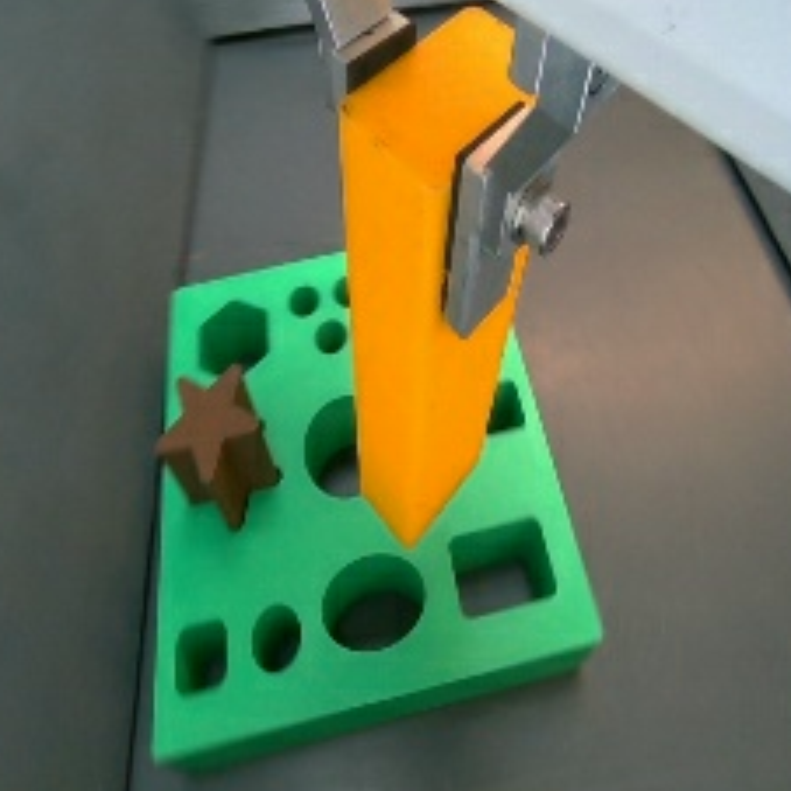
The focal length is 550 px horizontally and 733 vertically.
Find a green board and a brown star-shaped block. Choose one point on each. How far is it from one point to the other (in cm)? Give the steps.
Green board: pixel (302, 621), depth ≈ 29.0 cm
Brown star-shaped block: pixel (215, 449), depth ≈ 27.9 cm
Gap in the image plane ≈ 8.2 cm
Depth gap = 29.0 − 27.9 = 1.1 cm
Total distance = √(gap in the image plane² + depth gap²) = √(8.2² + 1.1²) = 8.3 cm
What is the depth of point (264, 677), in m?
0.279
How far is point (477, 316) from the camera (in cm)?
13.7
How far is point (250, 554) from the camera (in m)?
0.307
